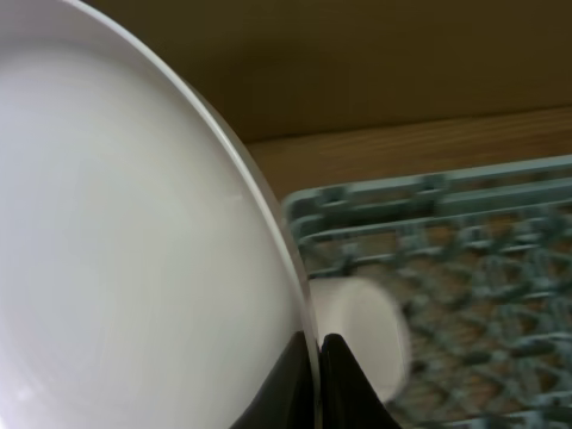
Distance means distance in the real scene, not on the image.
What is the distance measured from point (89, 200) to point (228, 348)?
0.07 metres

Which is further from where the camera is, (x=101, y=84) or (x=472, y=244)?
(x=472, y=244)

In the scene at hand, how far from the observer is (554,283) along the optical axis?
37.9 cm

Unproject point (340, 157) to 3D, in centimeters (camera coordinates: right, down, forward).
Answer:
(7.1, -7.3, 49.3)

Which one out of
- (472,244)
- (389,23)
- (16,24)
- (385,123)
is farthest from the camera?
(385,123)

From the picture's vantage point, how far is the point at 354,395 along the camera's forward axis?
0.06 meters

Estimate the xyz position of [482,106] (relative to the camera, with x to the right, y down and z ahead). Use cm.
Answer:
(25.5, -14.0, 48.2)

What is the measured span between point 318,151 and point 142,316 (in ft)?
1.31

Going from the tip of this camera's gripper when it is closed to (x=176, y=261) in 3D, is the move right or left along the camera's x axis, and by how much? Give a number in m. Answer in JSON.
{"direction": "left", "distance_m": 0.042}

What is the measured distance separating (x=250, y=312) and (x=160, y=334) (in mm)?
33

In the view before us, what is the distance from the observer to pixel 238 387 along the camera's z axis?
0.384 feet

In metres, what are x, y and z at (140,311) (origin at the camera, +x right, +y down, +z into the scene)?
(-0.047, 0.032, 0.131)

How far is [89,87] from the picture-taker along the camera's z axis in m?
0.12

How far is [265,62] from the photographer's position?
404mm

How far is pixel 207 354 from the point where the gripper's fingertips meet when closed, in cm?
4.2

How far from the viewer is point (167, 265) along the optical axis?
127mm

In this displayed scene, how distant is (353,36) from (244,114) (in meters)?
0.17

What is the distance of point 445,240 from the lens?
413 mm

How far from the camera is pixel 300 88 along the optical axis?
0.44 m

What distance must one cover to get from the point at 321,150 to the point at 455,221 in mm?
189

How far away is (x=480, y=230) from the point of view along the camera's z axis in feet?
1.35

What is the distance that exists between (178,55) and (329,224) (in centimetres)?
22.8

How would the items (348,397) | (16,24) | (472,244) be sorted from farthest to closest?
(472,244), (16,24), (348,397)

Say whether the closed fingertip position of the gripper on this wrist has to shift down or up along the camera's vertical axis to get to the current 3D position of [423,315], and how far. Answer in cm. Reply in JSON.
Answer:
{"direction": "down", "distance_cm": 6.9}

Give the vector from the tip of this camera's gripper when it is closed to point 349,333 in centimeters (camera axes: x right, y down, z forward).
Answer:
(4.1, 5.4, 19.3)

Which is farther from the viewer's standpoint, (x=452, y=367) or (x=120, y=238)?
(x=452, y=367)

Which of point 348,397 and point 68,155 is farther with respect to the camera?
point 68,155
